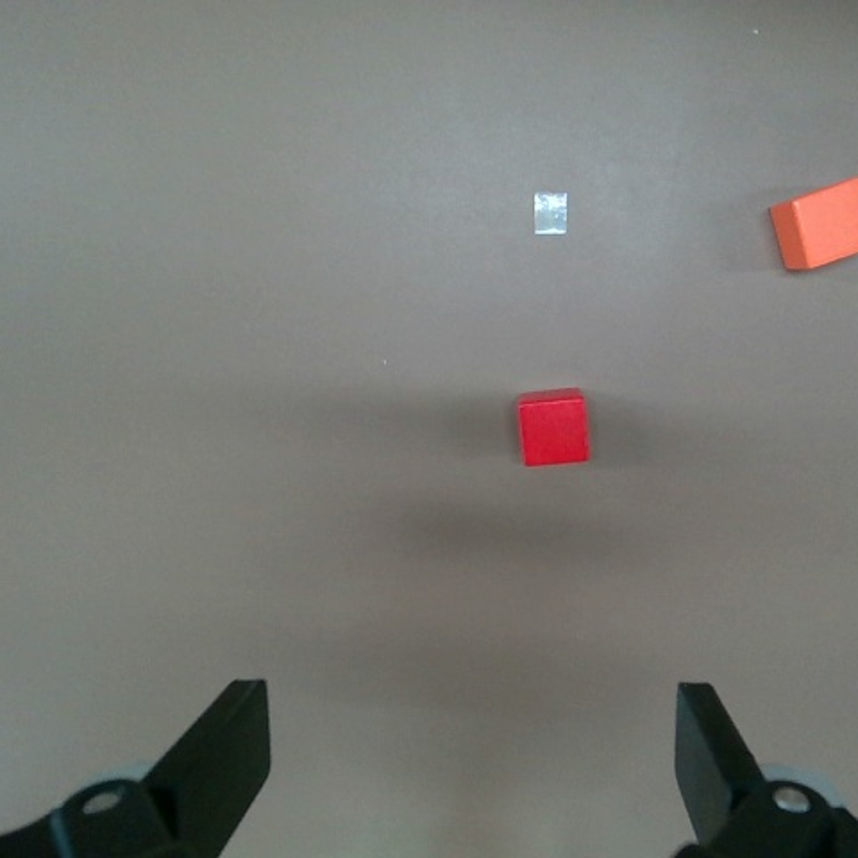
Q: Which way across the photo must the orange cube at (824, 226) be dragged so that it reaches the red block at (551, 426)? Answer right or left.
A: left
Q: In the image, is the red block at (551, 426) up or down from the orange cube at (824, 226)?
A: down
